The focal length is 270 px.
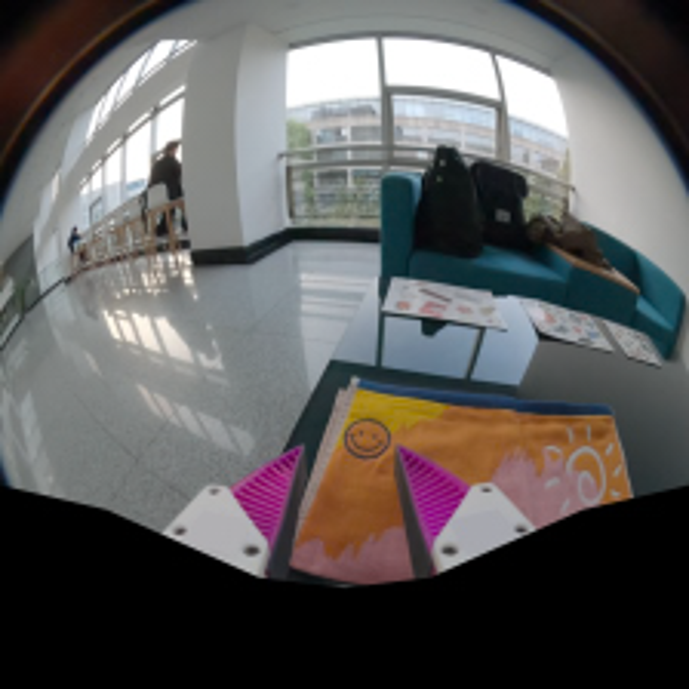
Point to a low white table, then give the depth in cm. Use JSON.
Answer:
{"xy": [462, 339], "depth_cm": 35.5}

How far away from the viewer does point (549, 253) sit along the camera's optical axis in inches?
32.13

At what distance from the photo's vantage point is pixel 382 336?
36.9 centimetres

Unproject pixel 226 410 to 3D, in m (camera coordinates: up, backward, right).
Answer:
(-0.233, -0.852, -0.413)

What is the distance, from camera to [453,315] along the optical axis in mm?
413

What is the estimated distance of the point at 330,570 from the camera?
12.7 cm

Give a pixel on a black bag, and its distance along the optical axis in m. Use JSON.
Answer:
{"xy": [472, 198], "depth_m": 0.692}

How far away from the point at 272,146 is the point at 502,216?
2410mm

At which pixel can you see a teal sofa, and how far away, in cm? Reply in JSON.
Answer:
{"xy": [407, 241], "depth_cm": 80.5}

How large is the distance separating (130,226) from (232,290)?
2.97 m

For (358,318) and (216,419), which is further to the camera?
(216,419)

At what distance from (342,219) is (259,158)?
3.770 feet

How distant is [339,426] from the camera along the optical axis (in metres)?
0.24

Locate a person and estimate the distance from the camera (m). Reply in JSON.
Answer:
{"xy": [167, 192], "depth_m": 2.055}

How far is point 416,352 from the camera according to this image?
0.34 m

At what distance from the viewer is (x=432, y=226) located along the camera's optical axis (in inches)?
31.15

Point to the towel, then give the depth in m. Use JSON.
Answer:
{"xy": [462, 462], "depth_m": 0.192}

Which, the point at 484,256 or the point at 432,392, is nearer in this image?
the point at 432,392

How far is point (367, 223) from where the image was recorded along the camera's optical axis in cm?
265.1

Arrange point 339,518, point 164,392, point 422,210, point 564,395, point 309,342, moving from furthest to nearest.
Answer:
point 309,342
point 164,392
point 422,210
point 564,395
point 339,518

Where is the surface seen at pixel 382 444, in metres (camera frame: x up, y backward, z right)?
(-0.086, -0.216, 0.032)

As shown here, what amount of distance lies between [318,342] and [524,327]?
90.8 centimetres

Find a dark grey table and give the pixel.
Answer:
(659, 450)
